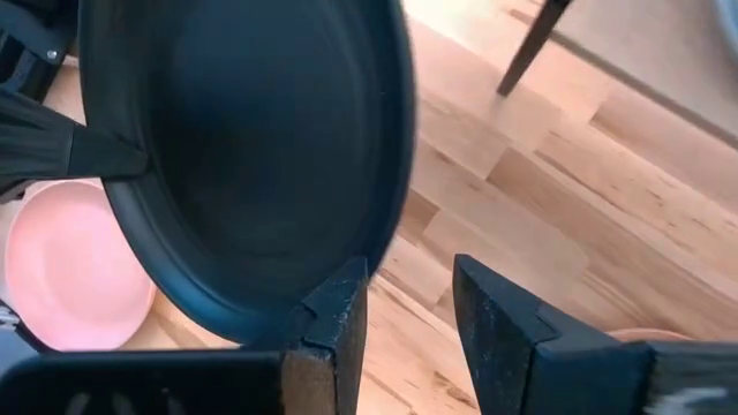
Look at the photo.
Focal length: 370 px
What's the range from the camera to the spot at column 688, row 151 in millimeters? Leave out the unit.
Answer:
315
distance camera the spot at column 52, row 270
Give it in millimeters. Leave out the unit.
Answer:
451
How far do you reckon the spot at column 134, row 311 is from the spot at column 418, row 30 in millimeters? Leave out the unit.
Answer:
438
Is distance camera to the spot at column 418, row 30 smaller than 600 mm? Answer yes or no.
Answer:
yes
